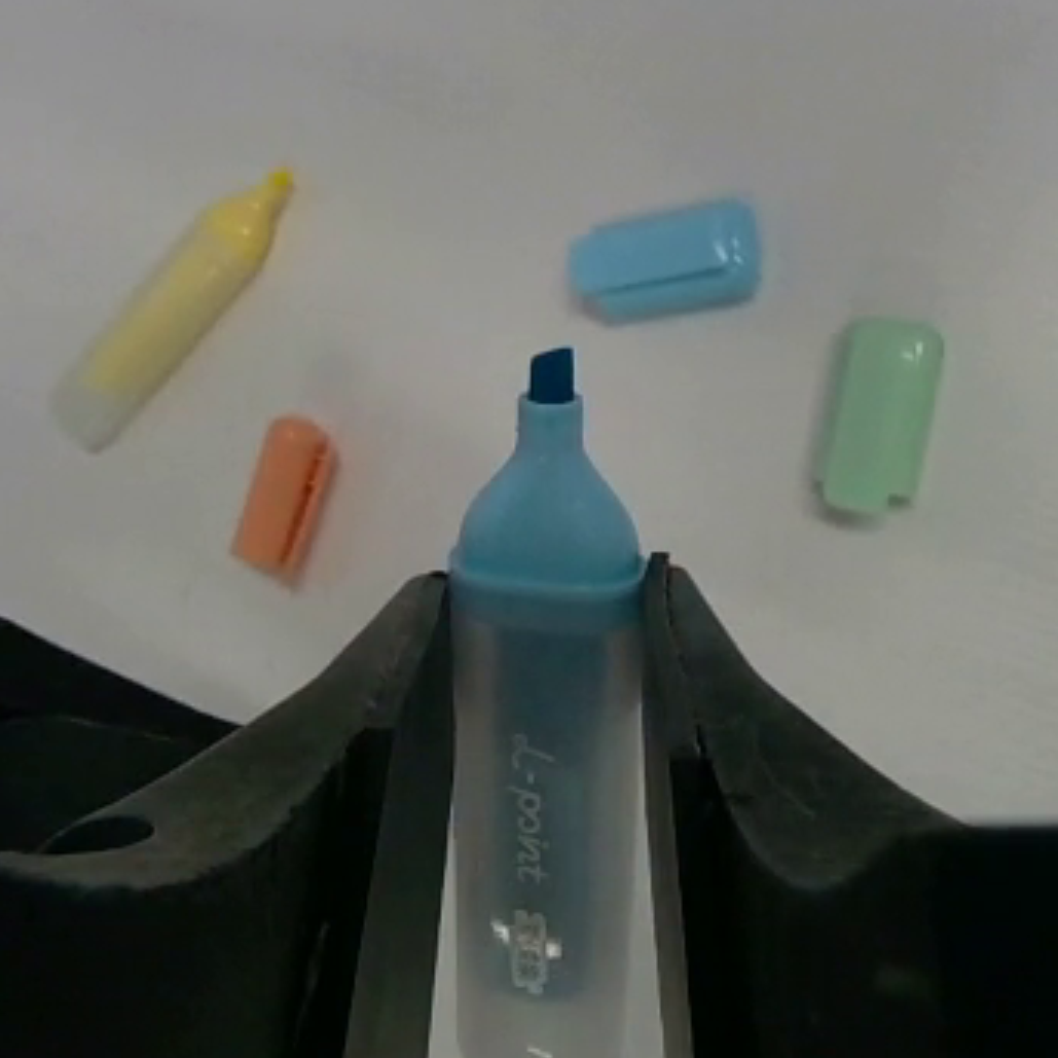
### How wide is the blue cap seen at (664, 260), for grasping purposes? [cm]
Roughly 2.6 centimeters.

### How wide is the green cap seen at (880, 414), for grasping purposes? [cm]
Roughly 2.4 centimeters.

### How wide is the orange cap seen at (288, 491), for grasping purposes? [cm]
Roughly 1.9 centimeters.

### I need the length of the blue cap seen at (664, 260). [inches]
1.9 inches.

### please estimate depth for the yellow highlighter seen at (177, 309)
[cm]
Somewhere near 35.3 centimeters.

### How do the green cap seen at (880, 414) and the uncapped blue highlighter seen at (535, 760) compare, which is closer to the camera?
The uncapped blue highlighter is in front.

